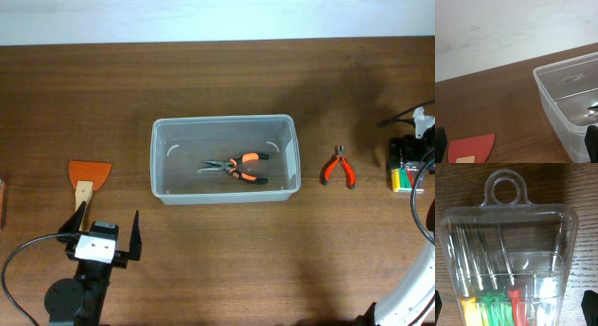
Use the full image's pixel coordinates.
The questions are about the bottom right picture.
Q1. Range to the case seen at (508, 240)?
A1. It's about 95 mm away.

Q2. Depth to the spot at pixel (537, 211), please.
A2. The depth is 84 mm.

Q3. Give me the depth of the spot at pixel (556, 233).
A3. It's roughly 94 mm from the lens.

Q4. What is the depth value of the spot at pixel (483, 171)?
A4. Depth: 78 mm.

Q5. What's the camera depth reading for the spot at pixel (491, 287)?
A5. Roughly 99 mm.

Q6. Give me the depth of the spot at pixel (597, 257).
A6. Somewhere near 106 mm.

